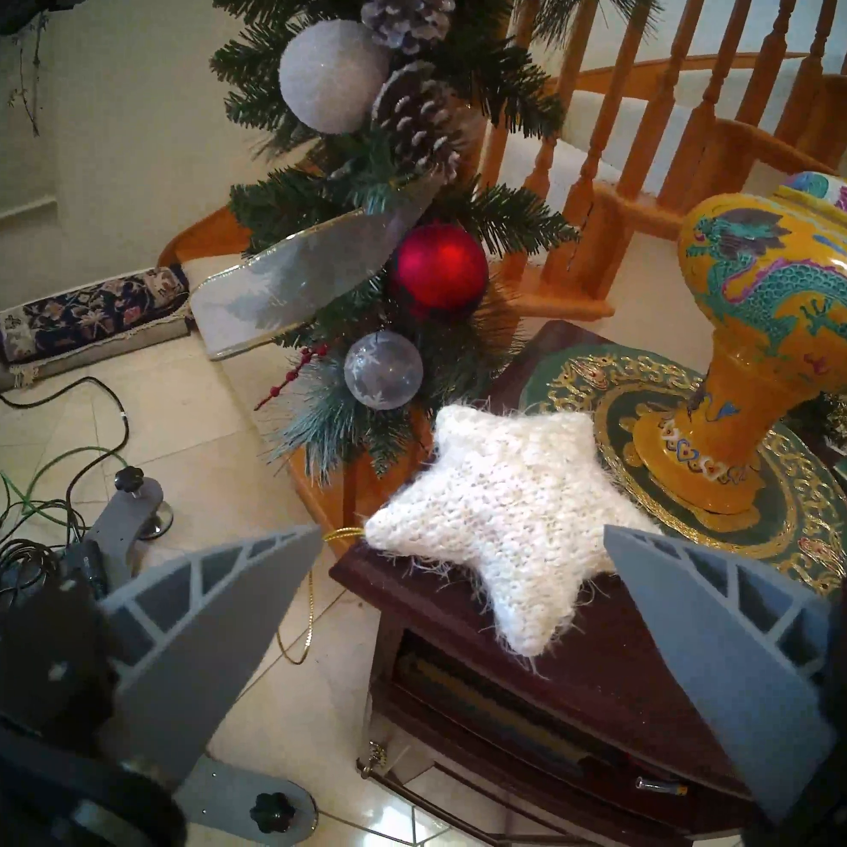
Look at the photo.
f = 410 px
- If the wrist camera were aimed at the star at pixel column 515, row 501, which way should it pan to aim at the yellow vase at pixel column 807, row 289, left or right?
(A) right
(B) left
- A
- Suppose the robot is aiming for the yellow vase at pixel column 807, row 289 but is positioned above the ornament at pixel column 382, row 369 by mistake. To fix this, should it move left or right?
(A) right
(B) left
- A
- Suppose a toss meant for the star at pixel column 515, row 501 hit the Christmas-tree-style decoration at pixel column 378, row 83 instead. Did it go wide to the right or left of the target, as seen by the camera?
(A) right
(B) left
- B
